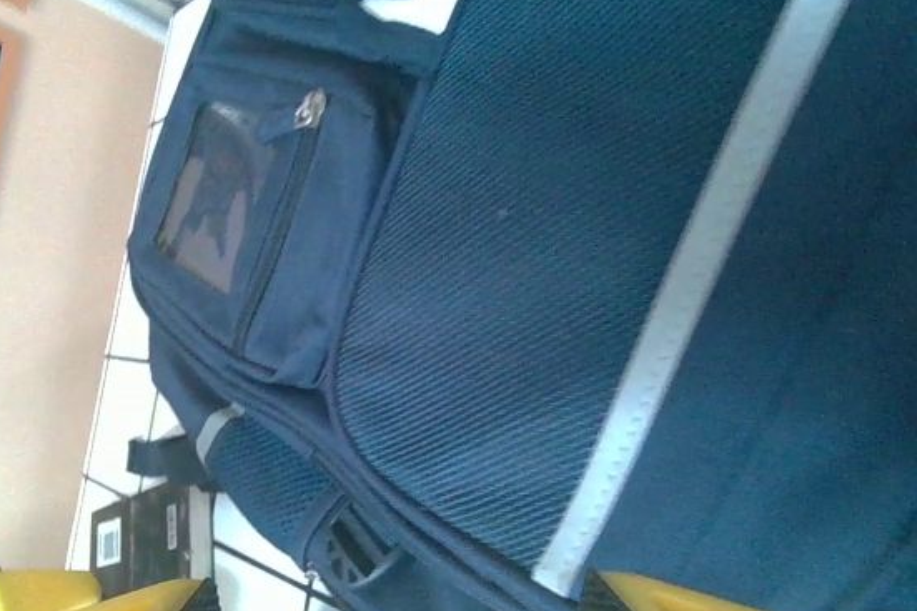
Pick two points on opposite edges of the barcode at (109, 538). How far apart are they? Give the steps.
Physical size ≈ 3.0 cm
Edge pixels: (109, 520), (109, 565)
Size in the image = 565 - 520 = 45 px
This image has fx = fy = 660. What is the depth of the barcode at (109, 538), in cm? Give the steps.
Depth = focal length * physical size / size in the image = 660 * 3.0 / 45 = 44.0 cm
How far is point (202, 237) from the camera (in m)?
0.300
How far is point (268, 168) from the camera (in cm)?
26.6
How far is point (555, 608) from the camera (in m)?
0.159
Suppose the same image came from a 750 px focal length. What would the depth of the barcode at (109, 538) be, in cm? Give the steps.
Depth = focal length * physical size / size in the image = 750 * 3.0 / 45 = 50.0 cm
